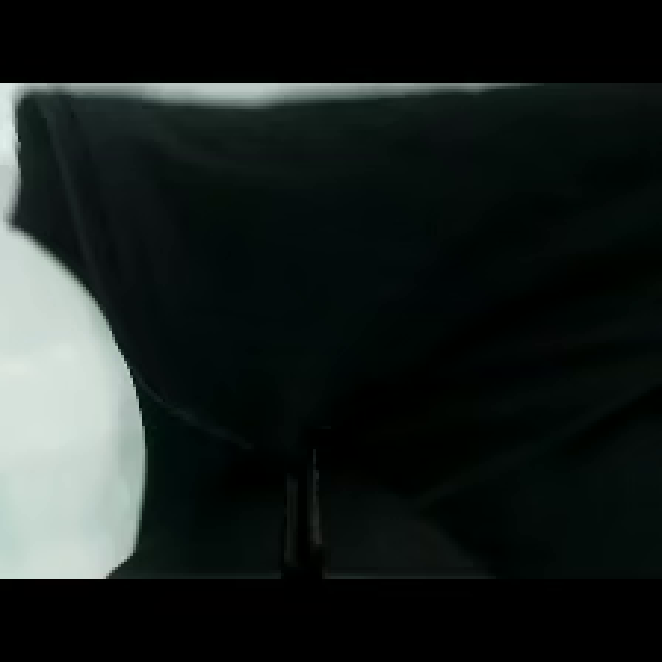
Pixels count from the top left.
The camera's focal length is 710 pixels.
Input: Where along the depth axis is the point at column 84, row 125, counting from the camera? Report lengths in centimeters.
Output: About 22.8 cm.
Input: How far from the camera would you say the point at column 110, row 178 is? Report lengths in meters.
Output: About 0.233 m.
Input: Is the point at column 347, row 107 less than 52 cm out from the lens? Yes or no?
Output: Yes.
